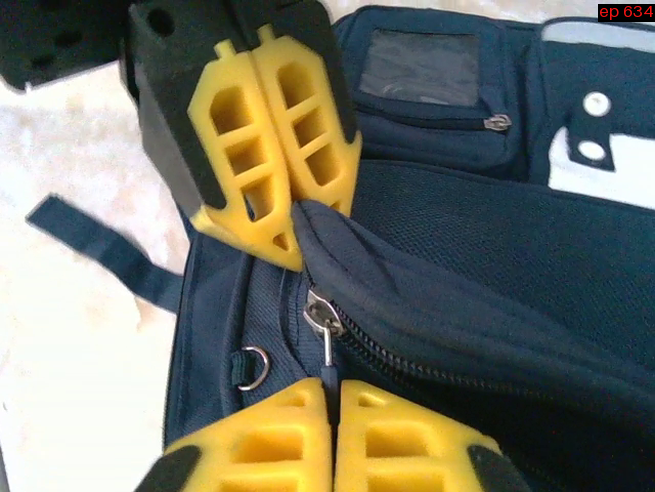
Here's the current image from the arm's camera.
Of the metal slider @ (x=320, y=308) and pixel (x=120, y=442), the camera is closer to the metal slider @ (x=320, y=308).
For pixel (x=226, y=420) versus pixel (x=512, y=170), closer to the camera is pixel (x=226, y=420).
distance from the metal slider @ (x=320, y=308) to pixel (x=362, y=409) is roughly 34 millimetres
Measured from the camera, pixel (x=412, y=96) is 267 millimetres away.
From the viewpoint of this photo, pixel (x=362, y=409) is 76 millimetres away.
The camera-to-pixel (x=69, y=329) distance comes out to 240 millimetres.
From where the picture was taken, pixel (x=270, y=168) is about 110 millimetres away.
